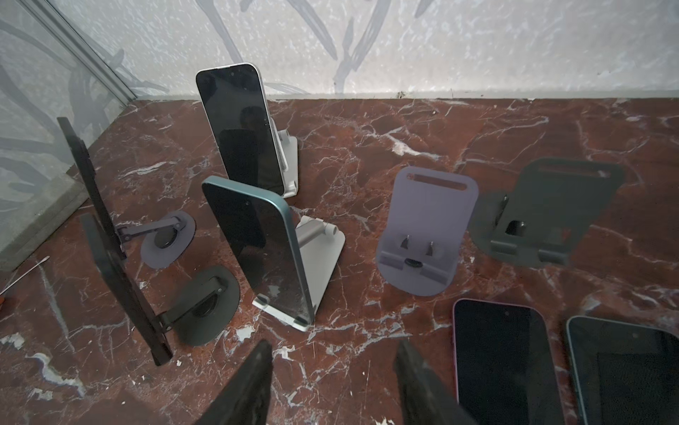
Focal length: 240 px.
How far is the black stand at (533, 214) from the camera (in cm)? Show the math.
Real size ≈ 11.0 cm
Edge pixels: (502, 261), (571, 159)
Size in pixels = √((571 - 502)² + (261 - 159)²) = 123 px
Distance = focal length · real size / size in pixels = 240 · 11.0 / 123 = 21.5 cm
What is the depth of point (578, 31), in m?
0.299
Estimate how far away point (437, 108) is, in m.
0.360
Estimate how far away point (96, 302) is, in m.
0.325
